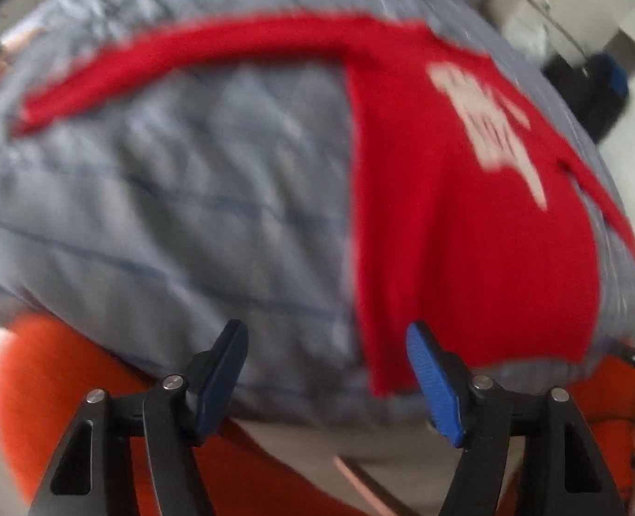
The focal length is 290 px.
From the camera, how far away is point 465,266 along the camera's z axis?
0.166m

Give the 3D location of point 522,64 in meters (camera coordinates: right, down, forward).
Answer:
(0.496, -0.471, 0.443)

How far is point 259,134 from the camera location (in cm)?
16.9

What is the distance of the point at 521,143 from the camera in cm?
24.7

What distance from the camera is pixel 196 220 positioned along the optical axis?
147mm

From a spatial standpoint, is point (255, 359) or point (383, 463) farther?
point (383, 463)

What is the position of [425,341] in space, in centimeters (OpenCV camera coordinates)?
(3.9, 3.1, 9.6)

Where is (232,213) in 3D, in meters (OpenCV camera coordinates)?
(-0.047, -0.024, 0.152)

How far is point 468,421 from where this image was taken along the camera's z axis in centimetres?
6.2

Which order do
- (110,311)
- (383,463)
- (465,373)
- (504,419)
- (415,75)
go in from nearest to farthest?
(504,419)
(465,373)
(110,311)
(415,75)
(383,463)

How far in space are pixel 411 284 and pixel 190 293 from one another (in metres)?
0.120

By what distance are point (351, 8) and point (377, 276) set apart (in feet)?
1.379

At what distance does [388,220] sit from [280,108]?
0.108 meters

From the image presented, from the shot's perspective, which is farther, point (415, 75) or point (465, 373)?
point (415, 75)

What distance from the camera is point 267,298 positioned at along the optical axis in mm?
148

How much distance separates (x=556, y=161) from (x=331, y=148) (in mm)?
327

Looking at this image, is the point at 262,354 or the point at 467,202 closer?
the point at 262,354

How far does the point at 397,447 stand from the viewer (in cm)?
59.1

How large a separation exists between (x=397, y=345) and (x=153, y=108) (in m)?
0.220

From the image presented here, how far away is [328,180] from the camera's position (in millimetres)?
167

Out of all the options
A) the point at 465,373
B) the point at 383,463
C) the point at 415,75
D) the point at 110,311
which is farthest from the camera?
the point at 383,463

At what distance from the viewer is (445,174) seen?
18.5cm

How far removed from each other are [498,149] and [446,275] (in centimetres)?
16.0
